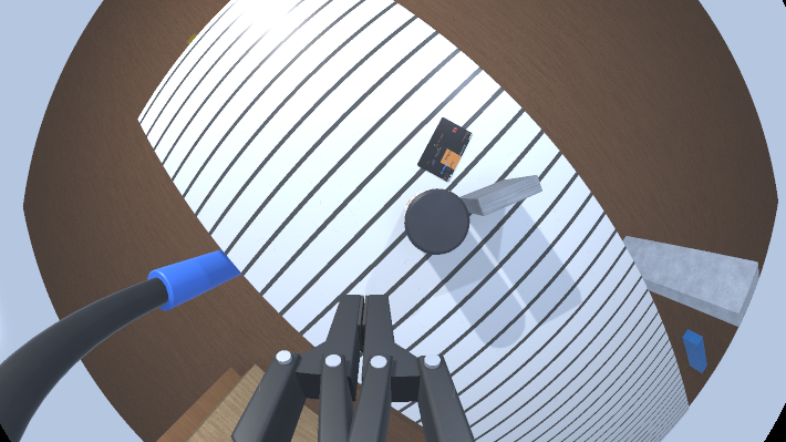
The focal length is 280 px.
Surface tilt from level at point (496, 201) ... 0°
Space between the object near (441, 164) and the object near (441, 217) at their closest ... 2.1 centimeters
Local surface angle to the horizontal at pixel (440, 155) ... 0°
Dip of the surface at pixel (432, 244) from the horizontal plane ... 1°
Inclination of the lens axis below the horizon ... 85°
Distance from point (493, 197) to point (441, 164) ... 13.2 centimeters
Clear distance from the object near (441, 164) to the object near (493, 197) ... 2.8 centimeters
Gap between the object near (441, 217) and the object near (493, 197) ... 1.2 centimeters
